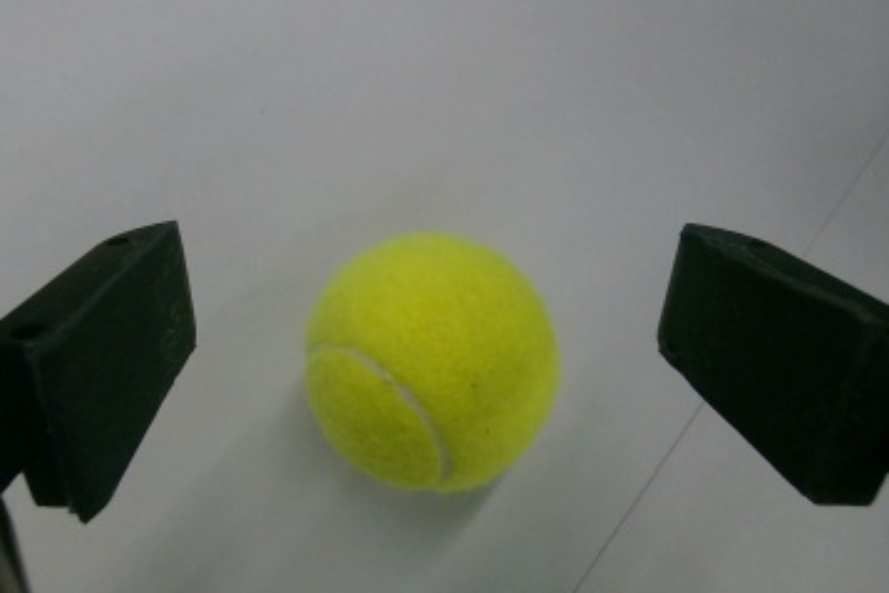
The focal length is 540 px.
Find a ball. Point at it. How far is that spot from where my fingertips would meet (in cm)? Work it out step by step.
Where the fingertips would meet: pixel (416, 271), depth ~ 10.8 cm
Ball: pixel (433, 361), depth ~ 11.4 cm
Forward = object depth - fingertip depth = 11.4 - 10.8 = 0.6 cm
Right of the fingertips ~ 0.4 cm
Down from the fingertips ~ 1.9 cm
Distance = sqrt(forward**2 + right**2 + down**2) = sqrt(0.6**2 + 0.4**2 + 1.9**2) = 2.0 cm
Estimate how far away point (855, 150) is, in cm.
24.1
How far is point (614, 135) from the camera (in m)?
0.224
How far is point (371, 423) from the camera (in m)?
0.119
